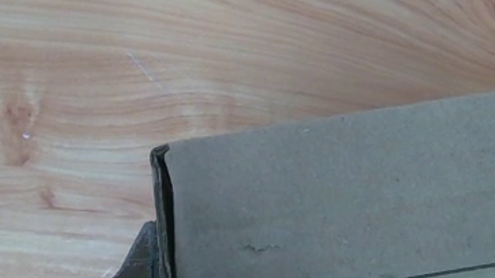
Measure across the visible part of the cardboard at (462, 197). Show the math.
Actual span ≈ 3.1 cm
Edges: (447, 100), (474, 267)
Apparent span = sqrt((474 - 447)^2 + (267 - 100)^2) = 169 px
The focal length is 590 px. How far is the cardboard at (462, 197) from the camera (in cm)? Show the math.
Depth = focal length * actual span / apparent span = 590 * 3.1 / 169 = 10.8 cm
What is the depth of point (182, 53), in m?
0.235
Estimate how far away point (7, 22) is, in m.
0.241
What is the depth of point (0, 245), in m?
0.228
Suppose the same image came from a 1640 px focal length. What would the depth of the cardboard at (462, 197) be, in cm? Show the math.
Depth = focal length * actual span / apparent span = 1640 * 3.1 / 169 = 30.1 cm
